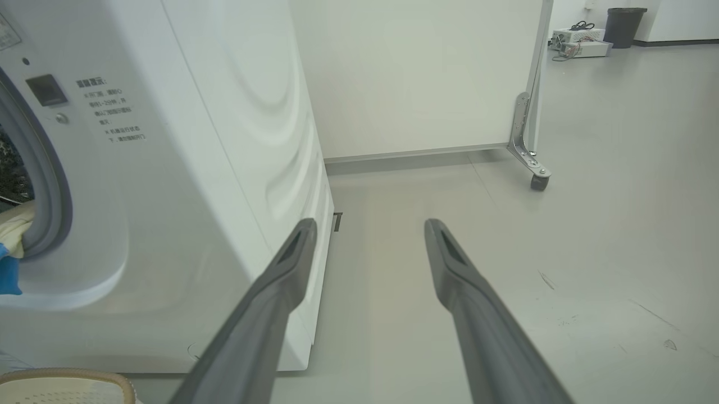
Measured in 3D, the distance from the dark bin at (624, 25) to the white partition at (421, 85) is 128 in.
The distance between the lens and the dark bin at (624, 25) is 95 in.
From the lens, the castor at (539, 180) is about 29 in away.
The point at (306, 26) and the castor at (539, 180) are 29 in apart.
